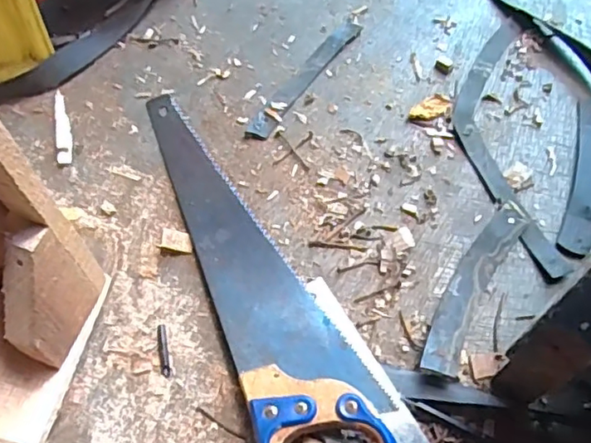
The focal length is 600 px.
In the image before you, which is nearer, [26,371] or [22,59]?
[26,371]

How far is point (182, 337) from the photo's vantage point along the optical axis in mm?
574

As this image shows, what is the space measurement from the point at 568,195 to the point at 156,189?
445 millimetres

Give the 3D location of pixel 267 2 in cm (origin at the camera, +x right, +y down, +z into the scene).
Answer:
(-3.7, -28.9, 78.3)

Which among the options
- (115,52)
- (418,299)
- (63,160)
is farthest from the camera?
(115,52)

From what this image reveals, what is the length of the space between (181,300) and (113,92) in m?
0.28

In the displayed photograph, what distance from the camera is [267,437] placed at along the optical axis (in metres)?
0.50

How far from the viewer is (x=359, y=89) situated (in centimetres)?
71.0

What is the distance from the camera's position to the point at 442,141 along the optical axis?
675 millimetres

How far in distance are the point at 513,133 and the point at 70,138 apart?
505 mm

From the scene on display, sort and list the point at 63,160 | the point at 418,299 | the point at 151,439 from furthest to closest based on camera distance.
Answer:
the point at 63,160 → the point at 418,299 → the point at 151,439

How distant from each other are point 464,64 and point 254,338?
42.5cm

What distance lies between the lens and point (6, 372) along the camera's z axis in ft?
1.75

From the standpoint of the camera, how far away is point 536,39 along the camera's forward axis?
0.74m

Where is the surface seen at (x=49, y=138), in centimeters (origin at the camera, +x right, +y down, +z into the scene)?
(-27.9, -9.5, 67.5)

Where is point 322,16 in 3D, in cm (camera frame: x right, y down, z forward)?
(3.5, -26.5, 76.7)

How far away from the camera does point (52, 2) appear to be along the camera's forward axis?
30.15 inches

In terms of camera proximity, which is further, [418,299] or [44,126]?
[44,126]

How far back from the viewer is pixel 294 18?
768 mm

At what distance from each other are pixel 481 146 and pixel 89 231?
43.6 cm

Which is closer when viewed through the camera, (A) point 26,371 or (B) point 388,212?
(A) point 26,371

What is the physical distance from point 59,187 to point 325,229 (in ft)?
0.96

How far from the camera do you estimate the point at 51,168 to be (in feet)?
2.17
